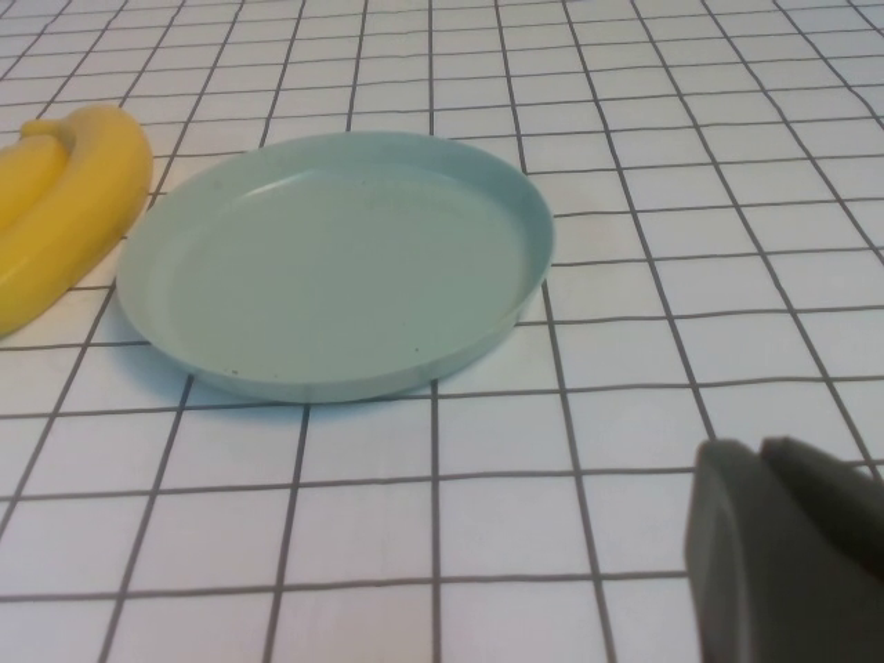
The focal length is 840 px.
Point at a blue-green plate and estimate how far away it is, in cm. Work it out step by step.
Pixel: (339, 265)
Edges: (120, 267), (547, 267)
Size in the image = 547 - 120 = 427 px
True size ≈ 19.1 cm
Distance from the camera = focal length · true size / size in the image = 840 · 19.1 / 427 = 37.6 cm
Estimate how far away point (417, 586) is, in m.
0.266
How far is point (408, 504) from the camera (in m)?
0.291
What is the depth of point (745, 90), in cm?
54.0
